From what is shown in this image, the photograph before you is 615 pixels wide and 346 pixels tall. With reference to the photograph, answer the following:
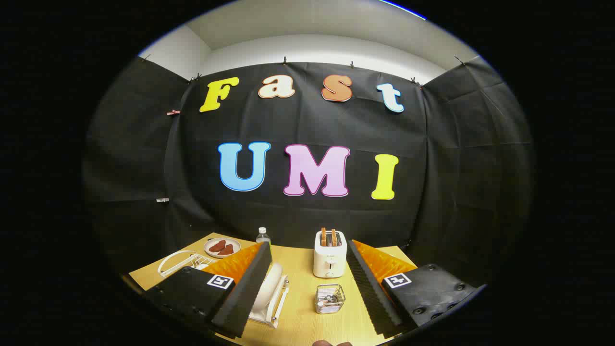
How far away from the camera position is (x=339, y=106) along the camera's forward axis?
2.777 ft

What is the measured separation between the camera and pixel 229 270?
0.261ft

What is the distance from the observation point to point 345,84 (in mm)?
843

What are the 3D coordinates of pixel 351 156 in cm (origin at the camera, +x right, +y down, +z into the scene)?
(22.5, -14.5, 85.8)

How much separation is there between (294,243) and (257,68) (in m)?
1.403

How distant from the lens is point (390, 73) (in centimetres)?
84.6

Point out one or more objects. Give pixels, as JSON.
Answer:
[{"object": "table", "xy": [301, 322]}, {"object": "pale plate", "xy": [270, 288]}, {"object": "spoon", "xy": [326, 302]}]

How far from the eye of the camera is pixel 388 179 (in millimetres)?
876

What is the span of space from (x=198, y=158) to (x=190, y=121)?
350mm

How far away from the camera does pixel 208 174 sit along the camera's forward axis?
2.743 ft

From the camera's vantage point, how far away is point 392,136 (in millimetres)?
866

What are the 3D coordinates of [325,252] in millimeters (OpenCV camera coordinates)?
(47, 292, 494)

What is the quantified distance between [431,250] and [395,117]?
1057 mm

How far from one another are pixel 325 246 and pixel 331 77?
3.666 feet

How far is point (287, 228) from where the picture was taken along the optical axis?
85.3cm

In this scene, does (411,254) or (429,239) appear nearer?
(429,239)
